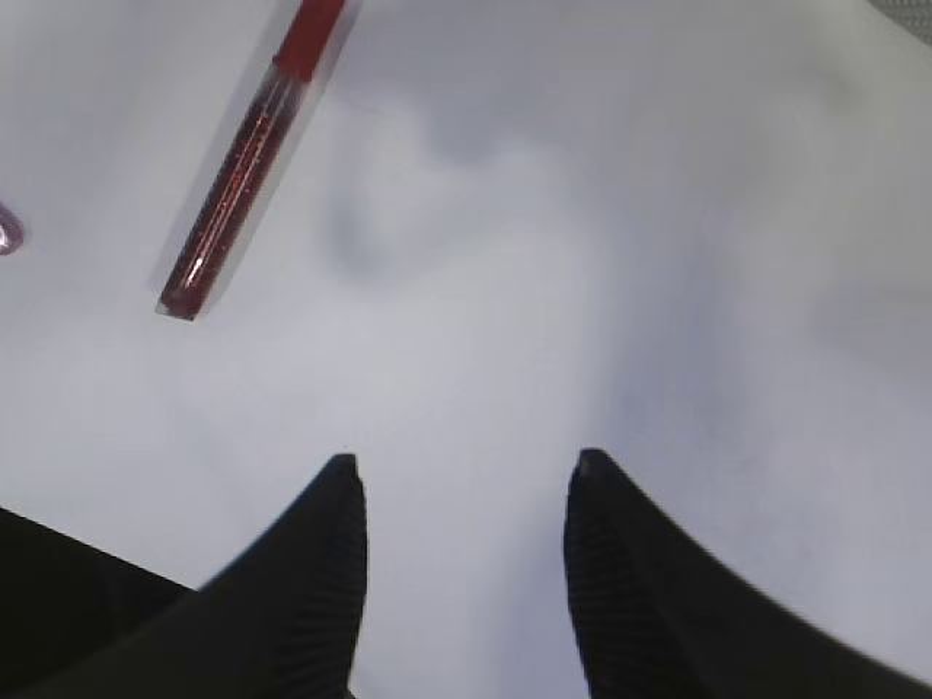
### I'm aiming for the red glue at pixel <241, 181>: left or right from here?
left

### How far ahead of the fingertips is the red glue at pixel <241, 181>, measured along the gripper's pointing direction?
14.9 cm

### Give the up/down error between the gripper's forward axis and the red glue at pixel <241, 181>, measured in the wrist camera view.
1.5 cm up

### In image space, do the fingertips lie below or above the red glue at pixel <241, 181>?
below

